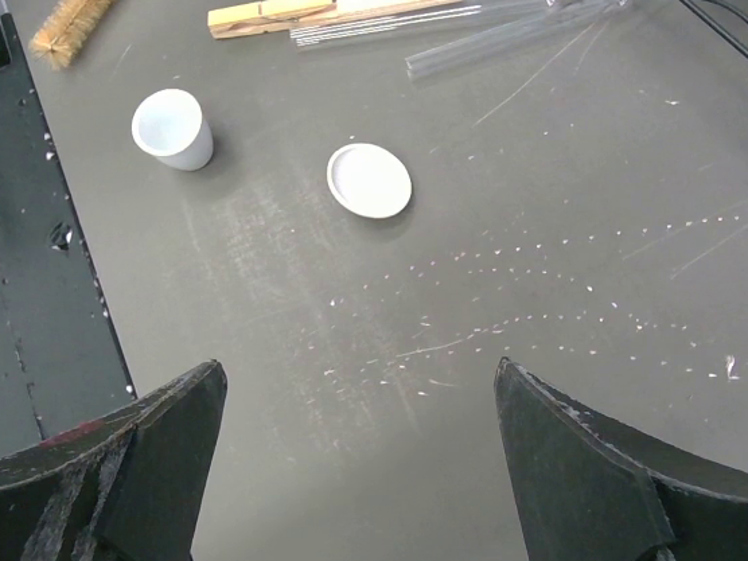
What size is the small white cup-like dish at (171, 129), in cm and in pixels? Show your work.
Physical size: about 5.1 cm
Edge pixels: (154, 93), (187, 169)
Apparent size = sqrt((187 - 154)^2 + (169 - 93)^2) = 83 px
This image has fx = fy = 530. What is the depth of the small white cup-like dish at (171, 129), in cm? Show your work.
Distance from the camera = focal length * physical size / apparent size = 530 * 5.1 / 83 = 32.6 cm
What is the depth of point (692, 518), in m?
0.060
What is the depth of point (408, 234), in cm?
32.2
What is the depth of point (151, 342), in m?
0.329
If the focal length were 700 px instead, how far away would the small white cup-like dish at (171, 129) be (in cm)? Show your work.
Distance from the camera = focal length * physical size / apparent size = 700 * 5.1 / 83 = 43.0 cm
